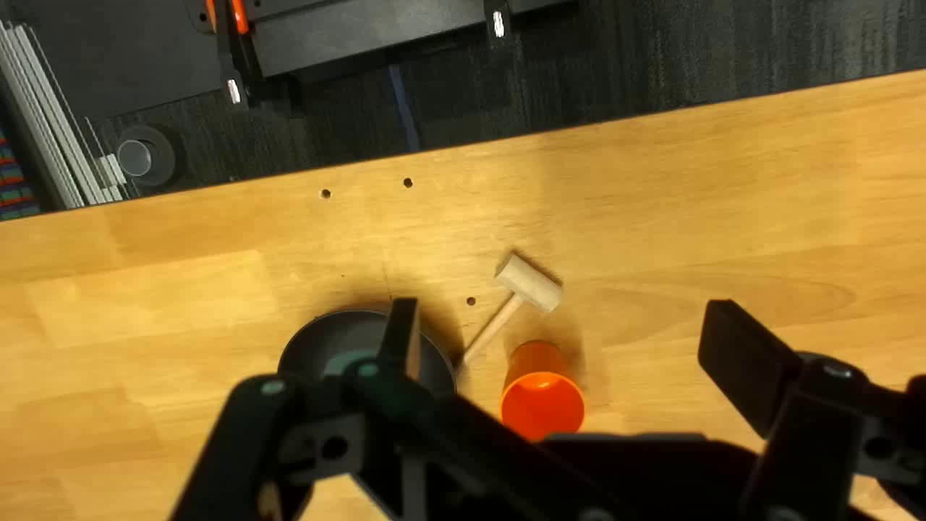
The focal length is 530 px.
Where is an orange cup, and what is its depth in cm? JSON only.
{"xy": [541, 396], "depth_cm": 53.9}
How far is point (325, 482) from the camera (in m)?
0.63
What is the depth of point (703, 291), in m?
0.51
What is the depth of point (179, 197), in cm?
52.6
